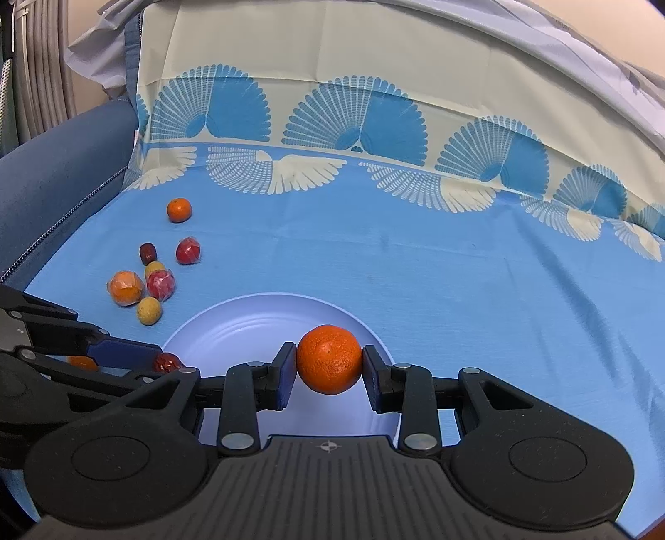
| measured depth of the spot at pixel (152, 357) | 0.18 m. |
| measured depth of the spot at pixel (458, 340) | 0.29 m. |
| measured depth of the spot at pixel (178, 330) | 0.25 m. |
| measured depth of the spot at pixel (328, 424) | 0.22 m. |
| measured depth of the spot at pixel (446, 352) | 0.28 m. |
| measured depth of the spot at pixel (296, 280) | 0.35 m. |
